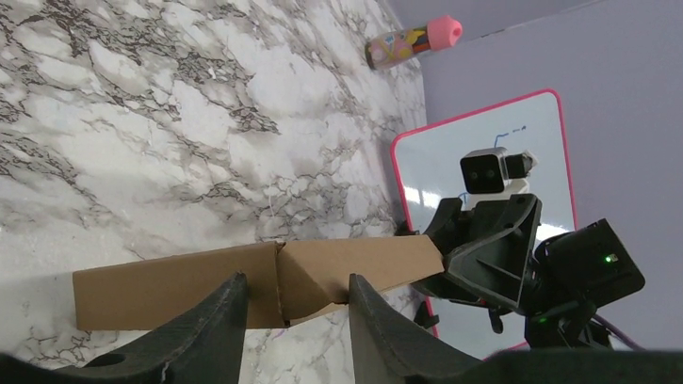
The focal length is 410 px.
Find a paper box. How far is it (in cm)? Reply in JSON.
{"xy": [134, 296], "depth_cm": 18.8}
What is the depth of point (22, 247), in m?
0.191
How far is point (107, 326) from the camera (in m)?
0.199
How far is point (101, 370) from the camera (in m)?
0.065
